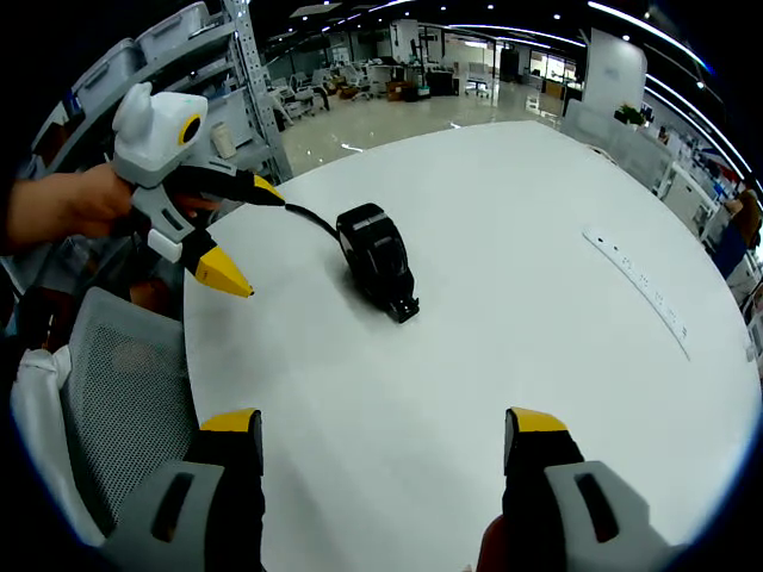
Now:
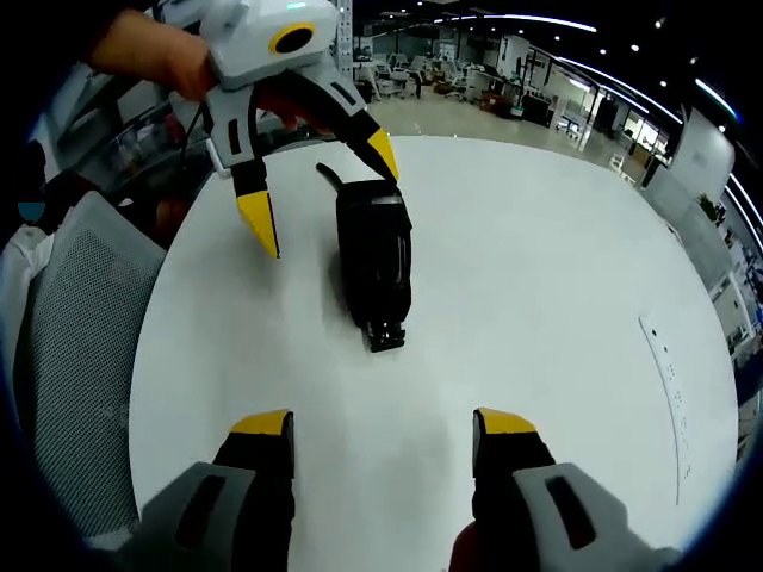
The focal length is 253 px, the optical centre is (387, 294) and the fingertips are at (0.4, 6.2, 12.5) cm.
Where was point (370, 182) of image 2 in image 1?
[361, 208]
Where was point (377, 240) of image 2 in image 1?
[379, 246]
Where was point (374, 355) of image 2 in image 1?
[402, 325]
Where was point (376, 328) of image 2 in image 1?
[397, 305]
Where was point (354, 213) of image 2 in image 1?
[361, 232]
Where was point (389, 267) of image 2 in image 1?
[394, 260]
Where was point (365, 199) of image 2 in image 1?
[363, 220]
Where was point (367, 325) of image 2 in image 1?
[390, 305]
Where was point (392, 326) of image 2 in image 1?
[407, 300]
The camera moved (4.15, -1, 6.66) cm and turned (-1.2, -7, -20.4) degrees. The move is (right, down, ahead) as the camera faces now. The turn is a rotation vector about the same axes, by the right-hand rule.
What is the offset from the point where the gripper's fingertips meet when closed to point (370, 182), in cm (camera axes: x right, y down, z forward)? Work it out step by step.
Same point in image 1: (361, 208)
Lens distortion: small
Corrected for the turn = (361, 208) rotated by (1.2, 7, 20.4) degrees = (424, 204)
Parallax in x = 424 - 370 = 54 px
Pixels from centre = 424 - 387 = 37 px
Depth = (focal length * move right - pixels from centre * move ahead) / parallax = (253 * 4.15 - 37 * 6.66) / 54 = (1049.95 - 246.42) / 54 = 803.53 / 54 = 14.9 cm
Right of the camera: about -1.1 cm
Down from the camera: about -7.1 cm
From the fingertips = (right, down, depth) - fingertips = (-1.1, -7.1, 14.9) - (0.4, 6.2, 12.5) = (-1.5, -13.3, 2.4) cm
Would closing now pinch that exact spot? no
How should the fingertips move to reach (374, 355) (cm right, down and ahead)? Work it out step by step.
Same point in image 1: (402, 325)
Lens distortion: small
Corrected for the turn = (402, 325) rotated by (1.2, 7, 20.4) degrees = (422, 329)
Parallax in x = 422 - 374 = 48 px
Pixels from centre = 422 - 387 = 35 px
Depth = (focal length * move right - pixels from centre * move ahead) / parallax = (253 * 4.15 - 35 * 6.66) / 48 = (1049.95 - 233.1) / 48 = 816.85 / 48 = 17.0 cm
Right of the camera = (x - centre x) * depth / focal length = (374 - 387) * 17.0 / 253 = -0.9 cm
Down from the camera = (y - centre y) * depth / focal length = (355 - 294) * 17.0 / 253 = 4.1 cm
From the fingertips = (right, down, depth) - fingertips = (-0.9, 4.1, 17.0) - (0.4, 6.2, 12.5) = (-1.3, -2.1, 4.5) cm
Would closing now pinch that exact spot? no
